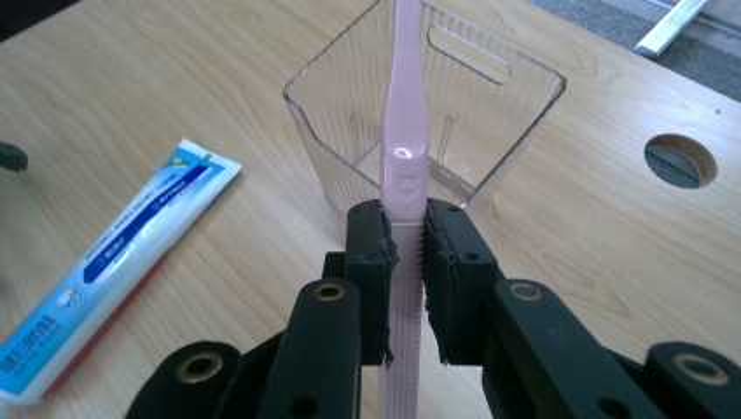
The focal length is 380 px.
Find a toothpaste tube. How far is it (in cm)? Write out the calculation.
Position in the image: (42, 350)
Opposite edges: (83, 258), (130, 299)
Span in pixels = √((130 - 83)² + (299 - 258)²) = 62 px
True span ≈ 3.8 cm
Distance = focal length · true span / span in pixels = 380 · 3.8 / 62 = 23.3 cm
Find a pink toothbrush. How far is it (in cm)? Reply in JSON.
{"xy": [404, 157], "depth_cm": 8.9}
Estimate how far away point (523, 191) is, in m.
0.279
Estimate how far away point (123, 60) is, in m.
0.364
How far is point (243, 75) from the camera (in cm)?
34.6
